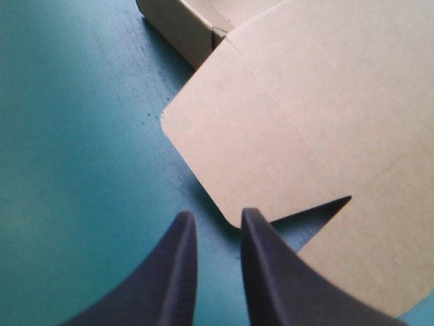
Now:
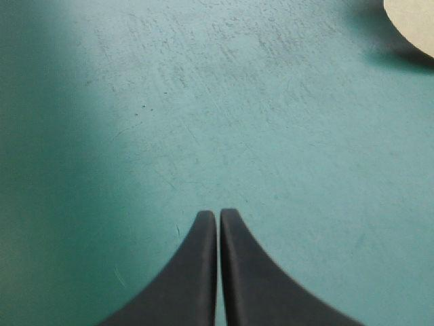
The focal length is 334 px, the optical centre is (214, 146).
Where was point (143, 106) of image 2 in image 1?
[148, 114]
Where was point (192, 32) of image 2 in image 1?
hidden
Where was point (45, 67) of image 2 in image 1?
[50, 77]
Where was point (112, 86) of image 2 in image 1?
[117, 94]
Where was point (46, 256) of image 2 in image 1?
[80, 264]
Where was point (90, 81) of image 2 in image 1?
[96, 90]
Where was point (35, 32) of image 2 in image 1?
[35, 38]
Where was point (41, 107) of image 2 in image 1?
[54, 121]
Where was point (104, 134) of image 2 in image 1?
[115, 145]
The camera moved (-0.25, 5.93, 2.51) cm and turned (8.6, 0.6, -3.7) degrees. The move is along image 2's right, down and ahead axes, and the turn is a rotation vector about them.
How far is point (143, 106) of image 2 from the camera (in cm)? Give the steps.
Same point in image 1: (148, 114)
Lens distortion: small
Corrected for the turn = (148, 114) rotated by (-8.6, -0.6, 3.7) degrees = (145, 160)
Disparity in y = 160 - 106 = 54 px
Pixels from centre = 160 - 146 = 14 px
Depth = (focal length · move down - pixels from centre · move ahead) / disparity = (334 · 5.93 - 14 · 2.51) / 54 = (1980.62 - 35.14) / 54 = 1945.48 / 54 = 36.0 cm
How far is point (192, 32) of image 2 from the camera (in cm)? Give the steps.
Same point in image 1: hidden, so can't triangulate
Depth by eye ≈ 44.5 cm
